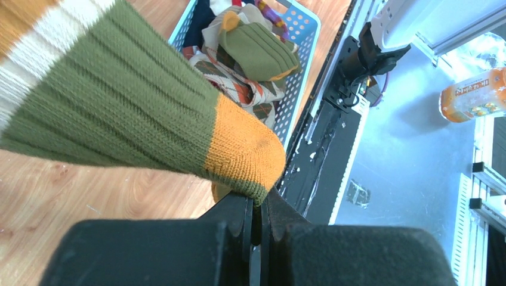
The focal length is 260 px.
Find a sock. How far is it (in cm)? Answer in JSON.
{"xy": [110, 104], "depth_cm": 8.2}
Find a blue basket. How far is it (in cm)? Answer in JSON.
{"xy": [301, 20], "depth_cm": 47.8}
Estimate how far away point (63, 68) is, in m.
0.076
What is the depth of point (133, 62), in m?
0.084
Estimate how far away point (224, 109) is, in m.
0.105
